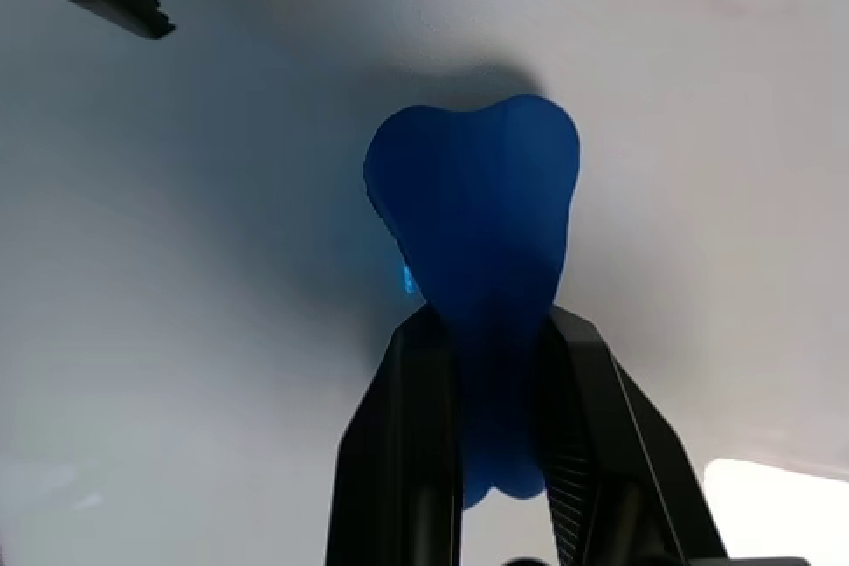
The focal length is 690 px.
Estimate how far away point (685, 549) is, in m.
0.081
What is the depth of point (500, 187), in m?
0.125
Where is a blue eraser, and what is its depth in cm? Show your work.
Location: (470, 241)
Endpoints: (466, 113), (506, 493)
Apparent span = sqrt((506 - 466)^2 + (493 - 113)^2) = 382 px
True span: about 7.3 cm
Depth = focal length * true span / apparent span = 690 * 7.3 / 382 = 13.2 cm
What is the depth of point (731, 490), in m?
0.182
